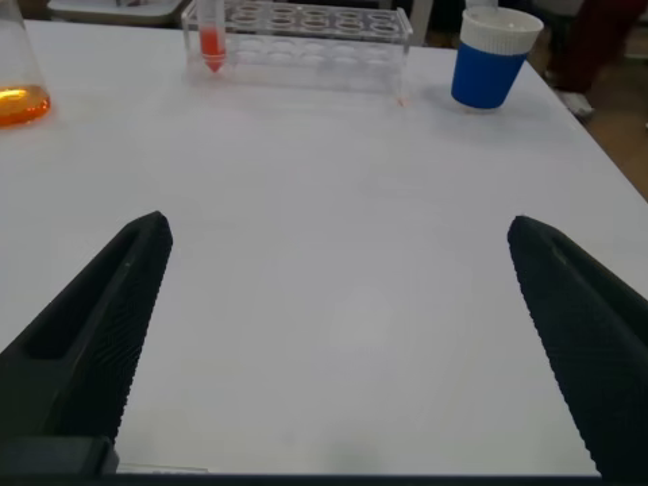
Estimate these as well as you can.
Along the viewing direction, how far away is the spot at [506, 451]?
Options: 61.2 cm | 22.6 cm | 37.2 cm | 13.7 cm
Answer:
22.6 cm
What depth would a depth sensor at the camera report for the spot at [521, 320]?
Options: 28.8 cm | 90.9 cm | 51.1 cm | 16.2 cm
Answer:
28.8 cm
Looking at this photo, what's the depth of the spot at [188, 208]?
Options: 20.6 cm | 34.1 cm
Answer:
34.1 cm
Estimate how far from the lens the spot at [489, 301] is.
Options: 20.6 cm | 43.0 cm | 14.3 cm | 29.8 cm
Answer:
29.8 cm
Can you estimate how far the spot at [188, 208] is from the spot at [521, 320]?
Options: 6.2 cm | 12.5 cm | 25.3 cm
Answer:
25.3 cm
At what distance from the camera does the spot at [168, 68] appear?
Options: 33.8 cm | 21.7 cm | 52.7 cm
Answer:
52.7 cm
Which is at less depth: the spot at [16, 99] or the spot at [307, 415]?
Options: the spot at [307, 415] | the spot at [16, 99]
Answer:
the spot at [307, 415]
